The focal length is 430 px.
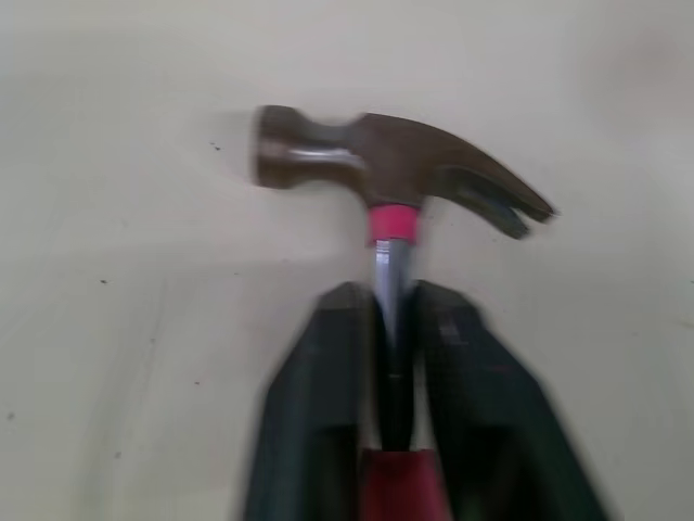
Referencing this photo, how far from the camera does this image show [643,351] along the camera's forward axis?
0.329 feet

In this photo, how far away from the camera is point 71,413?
0.084 m

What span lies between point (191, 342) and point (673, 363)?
111 millimetres

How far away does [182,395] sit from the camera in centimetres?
8.7

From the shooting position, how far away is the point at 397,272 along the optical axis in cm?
9.6

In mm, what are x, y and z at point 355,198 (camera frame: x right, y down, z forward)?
(0, -15, 106)

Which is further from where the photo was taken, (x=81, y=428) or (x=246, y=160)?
(x=246, y=160)

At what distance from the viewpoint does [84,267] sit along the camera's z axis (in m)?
0.094

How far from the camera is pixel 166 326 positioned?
0.300 ft

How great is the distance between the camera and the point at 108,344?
0.089 meters

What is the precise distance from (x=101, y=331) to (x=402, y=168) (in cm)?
7.6

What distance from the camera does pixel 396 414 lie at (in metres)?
0.085

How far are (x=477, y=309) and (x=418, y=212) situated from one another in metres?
0.029

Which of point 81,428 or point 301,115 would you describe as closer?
point 81,428

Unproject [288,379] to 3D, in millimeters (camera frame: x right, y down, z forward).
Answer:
(-11, 19, 68)

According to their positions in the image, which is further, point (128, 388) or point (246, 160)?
point (246, 160)

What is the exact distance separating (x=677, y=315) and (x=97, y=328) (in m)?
0.136

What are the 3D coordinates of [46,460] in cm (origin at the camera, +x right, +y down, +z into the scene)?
(-6.0, 3.9, 8.0)

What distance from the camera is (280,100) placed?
0.371 feet

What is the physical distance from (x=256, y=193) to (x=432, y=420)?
65 millimetres
